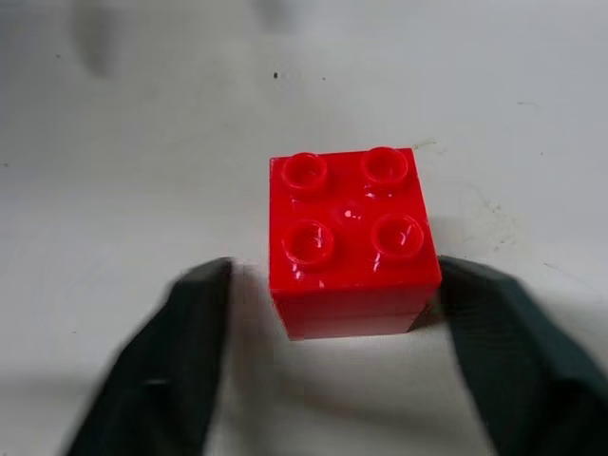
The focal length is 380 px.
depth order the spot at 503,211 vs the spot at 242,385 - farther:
The spot at 503,211.
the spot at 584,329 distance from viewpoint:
9.4 cm.
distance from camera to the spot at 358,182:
8.5 cm.
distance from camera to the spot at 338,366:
9.3 cm.
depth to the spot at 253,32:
15.7 cm.
